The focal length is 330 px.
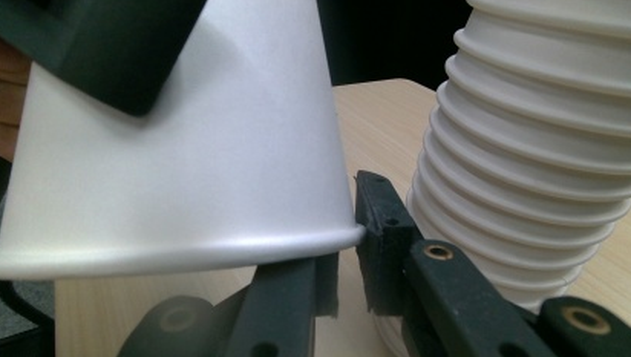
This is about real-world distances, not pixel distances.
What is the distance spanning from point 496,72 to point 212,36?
9.7 cm

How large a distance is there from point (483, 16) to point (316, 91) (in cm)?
8.6

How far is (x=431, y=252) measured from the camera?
0.240ft

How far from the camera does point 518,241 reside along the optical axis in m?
0.130

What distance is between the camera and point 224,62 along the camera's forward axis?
0.067m

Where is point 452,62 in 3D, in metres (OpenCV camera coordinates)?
(0.059, -0.050, 0.142)

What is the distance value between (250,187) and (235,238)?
0.011 m

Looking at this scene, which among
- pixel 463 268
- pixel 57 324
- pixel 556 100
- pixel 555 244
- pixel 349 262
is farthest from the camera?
pixel 349 262

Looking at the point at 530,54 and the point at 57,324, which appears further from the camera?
the point at 57,324

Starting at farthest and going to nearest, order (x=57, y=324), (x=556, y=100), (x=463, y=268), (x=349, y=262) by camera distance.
1. (x=349, y=262)
2. (x=57, y=324)
3. (x=556, y=100)
4. (x=463, y=268)

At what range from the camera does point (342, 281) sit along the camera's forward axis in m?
0.249

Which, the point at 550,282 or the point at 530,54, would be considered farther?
the point at 550,282

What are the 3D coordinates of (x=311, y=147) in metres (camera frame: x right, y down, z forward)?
(-0.001, -0.007, 0.075)

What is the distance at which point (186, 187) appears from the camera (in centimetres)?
6.6

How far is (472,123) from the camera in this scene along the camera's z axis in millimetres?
126

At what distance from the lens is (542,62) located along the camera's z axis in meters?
0.103

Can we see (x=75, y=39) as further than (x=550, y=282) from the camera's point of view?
No

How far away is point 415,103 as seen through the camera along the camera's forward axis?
56.8 centimetres

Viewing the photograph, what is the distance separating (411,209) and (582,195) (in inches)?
2.99

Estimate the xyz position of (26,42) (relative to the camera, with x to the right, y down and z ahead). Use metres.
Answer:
(-0.064, -0.030, 0.073)

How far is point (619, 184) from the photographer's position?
0.378ft

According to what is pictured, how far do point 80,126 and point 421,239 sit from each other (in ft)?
0.254

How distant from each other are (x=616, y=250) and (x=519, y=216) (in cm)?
27.9
